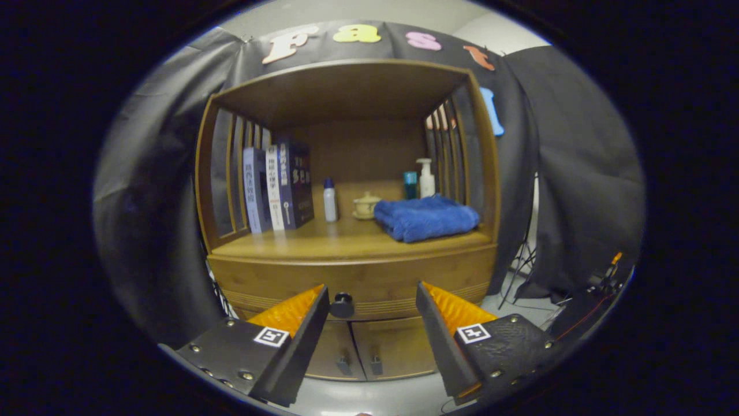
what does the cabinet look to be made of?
It looks like it's made of brown wood.

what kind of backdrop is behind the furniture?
Black fabric hangs behind and around it, with colorful letters along the top.

Estimate the extra distance from the camera to the spot near (522, 260) compared with the small white bottle near (329, 200). In millimeters, please. Leave out the unit.
392

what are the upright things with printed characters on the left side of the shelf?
books

Find the depth of the folded blue towel near (426, 217). In millimeters, please. Leave out the unit.
305

Which is the more faraway one, the countertop near (323, 242) or the lidded cup near (366, 205)?
lidded cup

